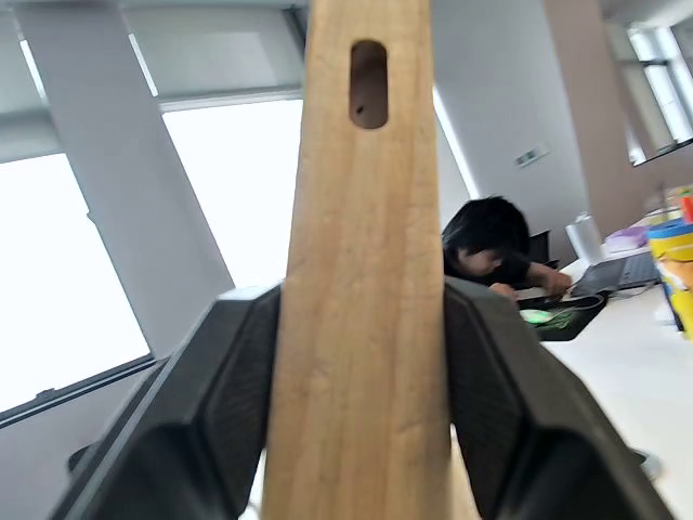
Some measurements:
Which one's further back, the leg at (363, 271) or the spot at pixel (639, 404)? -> the spot at pixel (639, 404)
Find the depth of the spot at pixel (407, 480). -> roughly 2.7 inches
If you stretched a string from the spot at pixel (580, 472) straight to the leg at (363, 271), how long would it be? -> roughly 2.1 inches
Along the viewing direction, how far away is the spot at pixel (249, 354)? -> roughly 2.5 inches
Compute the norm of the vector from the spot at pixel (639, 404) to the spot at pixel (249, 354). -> roughly 22.5 inches
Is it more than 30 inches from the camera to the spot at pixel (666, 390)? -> no
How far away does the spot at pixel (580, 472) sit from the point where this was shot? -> roughly 1.9 inches
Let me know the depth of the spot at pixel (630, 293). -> roughly 32.4 inches
